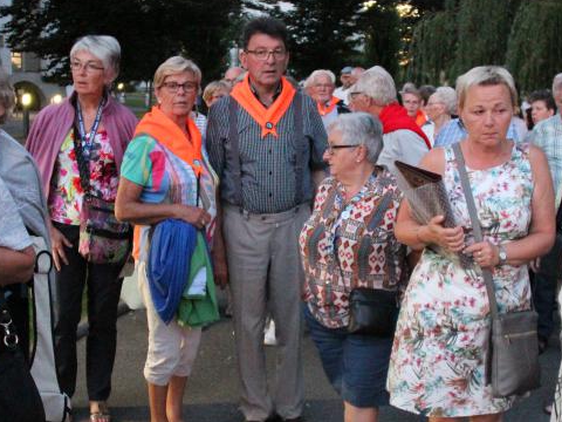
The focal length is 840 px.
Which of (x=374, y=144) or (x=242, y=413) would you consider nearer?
(x=374, y=144)

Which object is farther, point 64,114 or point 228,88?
point 228,88

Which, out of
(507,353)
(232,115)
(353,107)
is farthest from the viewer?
(353,107)

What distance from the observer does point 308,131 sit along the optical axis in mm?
4609

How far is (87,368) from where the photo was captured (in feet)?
15.9

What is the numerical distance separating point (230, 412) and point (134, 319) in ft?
7.50

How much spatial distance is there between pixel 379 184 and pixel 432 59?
1026 cm

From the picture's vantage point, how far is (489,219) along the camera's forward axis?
332cm

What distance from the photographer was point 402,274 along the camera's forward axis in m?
3.82

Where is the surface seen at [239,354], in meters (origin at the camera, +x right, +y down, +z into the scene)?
(-0.23, 0.81, 4.72)

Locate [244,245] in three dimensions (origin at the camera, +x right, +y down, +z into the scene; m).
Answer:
(-0.20, 0.19, 4.59)

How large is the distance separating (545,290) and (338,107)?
351 cm

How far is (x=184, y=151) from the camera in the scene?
175 inches

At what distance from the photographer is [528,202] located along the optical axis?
335 centimetres

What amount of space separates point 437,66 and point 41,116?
9769mm

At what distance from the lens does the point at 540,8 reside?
1144cm

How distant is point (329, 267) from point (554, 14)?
8.76m

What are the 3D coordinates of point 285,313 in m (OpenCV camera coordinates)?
(0.02, 0.57, 4.69)

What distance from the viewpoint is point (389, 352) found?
376 cm

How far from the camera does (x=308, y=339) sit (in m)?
6.79

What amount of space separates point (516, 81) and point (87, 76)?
28.1 feet

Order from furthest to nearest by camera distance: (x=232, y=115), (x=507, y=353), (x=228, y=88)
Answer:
1. (x=228, y=88)
2. (x=232, y=115)
3. (x=507, y=353)

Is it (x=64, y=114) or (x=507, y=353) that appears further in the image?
(x=64, y=114)
